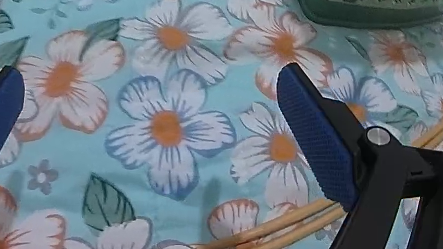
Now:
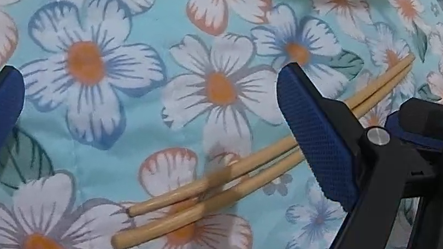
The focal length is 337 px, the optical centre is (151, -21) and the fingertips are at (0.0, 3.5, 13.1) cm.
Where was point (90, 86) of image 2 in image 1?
[170, 148]
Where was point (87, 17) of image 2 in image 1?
[168, 89]
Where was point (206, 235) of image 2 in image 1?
out of view
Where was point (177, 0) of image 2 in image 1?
[247, 71]
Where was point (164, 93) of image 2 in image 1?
[233, 152]
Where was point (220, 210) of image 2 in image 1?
out of view
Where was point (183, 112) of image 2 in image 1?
[249, 169]
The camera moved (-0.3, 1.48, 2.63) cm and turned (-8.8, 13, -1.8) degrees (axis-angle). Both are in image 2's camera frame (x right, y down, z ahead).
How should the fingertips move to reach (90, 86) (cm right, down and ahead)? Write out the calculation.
Match in image 1: (170, 148)
Lens distortion: too large to triangulate
Depth ≈ 14.1 cm
Right of the camera ≈ -2.7 cm
Down from the camera ≈ 4.7 cm
From the fingertips = (right, down, depth) - fingertips = (-2.7, 4.7, 14.1) - (0.0, 3.5, 13.1) = (-2.7, 1.2, 1.0) cm
Between the fingers? maybe
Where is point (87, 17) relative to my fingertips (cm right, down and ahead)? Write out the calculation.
Match in image 1: (168, 89)
Lens distortion: too large to triangulate
Depth ≈ 16.0 cm
Right of the camera = (x - centre x) * depth / focal length = (87 - 151) * 16.0 / 337 = -3.0 cm
Down from the camera = (y - centre y) * depth / focal length = (17 - (-21)) * 16.0 / 337 = 1.8 cm
From the fingertips = (right, down, depth) - fingertips = (-3.0, 1.8, 16.0) - (0.0, 3.5, 13.1) = (-3.0, -1.7, 2.9) cm
Between the fingers? no
